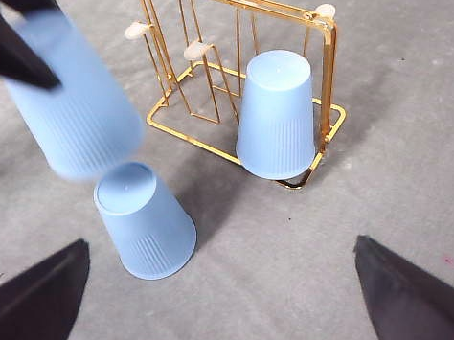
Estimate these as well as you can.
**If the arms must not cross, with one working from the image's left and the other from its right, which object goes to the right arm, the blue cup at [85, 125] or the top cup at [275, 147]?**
the top cup

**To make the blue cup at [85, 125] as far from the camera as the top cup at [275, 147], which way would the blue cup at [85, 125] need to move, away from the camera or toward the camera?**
away from the camera

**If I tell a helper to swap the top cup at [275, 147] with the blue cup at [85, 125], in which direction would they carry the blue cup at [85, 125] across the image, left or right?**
right

